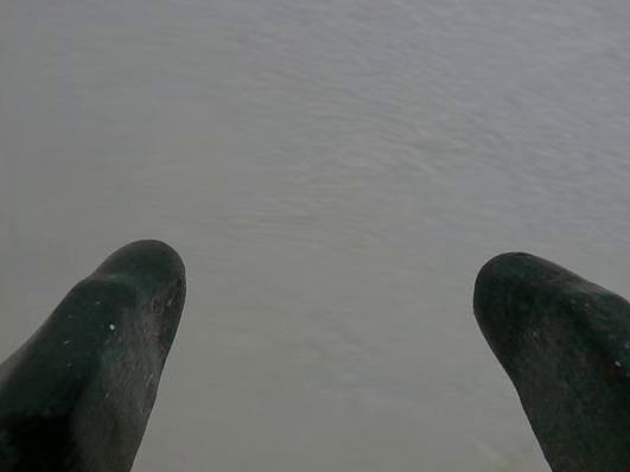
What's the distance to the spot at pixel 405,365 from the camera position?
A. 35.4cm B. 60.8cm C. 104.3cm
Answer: A
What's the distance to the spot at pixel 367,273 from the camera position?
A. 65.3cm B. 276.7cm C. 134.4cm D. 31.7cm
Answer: D
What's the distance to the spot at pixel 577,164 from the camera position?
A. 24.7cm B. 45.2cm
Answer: A
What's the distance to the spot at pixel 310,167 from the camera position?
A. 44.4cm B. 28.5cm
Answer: B
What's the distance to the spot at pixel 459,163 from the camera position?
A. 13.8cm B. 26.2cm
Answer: B
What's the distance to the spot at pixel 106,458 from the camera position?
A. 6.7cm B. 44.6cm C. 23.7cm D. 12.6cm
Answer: A
